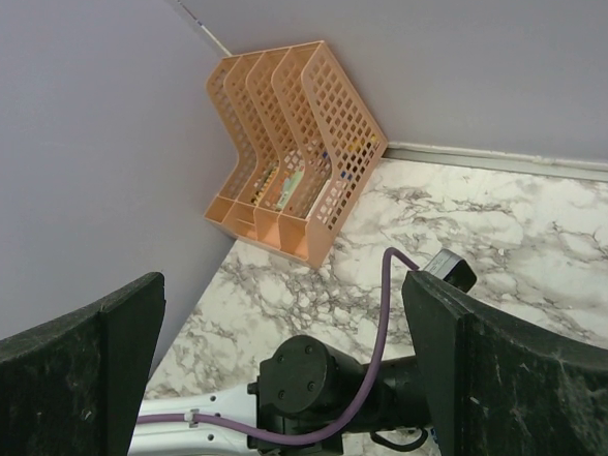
Does the point at (574, 329) sit beyond the 20 cm mark from the camera? (yes/no)
Yes

Does the point at (396, 332) sit beyond the 30 cm mark from the camera? (yes/no)
Yes

Does the point at (561, 300) sit beyond the 100 cm mark from the camera? (yes/no)
No

Does the point at (392, 236) sit beyond the 50 cm mark from the camera? (yes/no)
Yes

Does the point at (64, 263) sit beyond the 40 cm mark from the camera? (yes/no)
Yes

Does the point at (226, 203) sit beyond the 40 cm mark from the camera? (yes/no)
Yes

Is the point at (182, 233) more distant from the camera than 200 cm? (yes/no)
No

